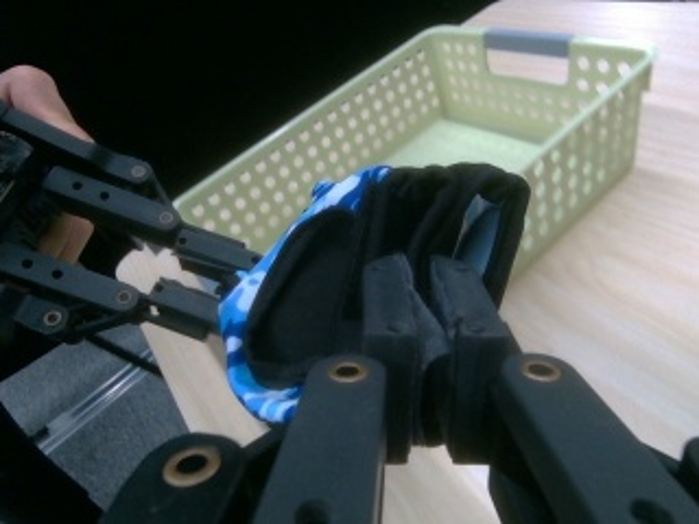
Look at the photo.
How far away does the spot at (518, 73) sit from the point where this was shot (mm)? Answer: 470
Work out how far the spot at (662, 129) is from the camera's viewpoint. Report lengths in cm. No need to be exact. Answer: 35
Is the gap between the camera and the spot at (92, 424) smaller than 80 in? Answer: yep
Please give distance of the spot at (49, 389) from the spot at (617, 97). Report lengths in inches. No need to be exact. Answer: 63
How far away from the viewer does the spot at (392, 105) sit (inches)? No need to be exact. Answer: 17
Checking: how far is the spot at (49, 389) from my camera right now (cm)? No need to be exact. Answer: 140
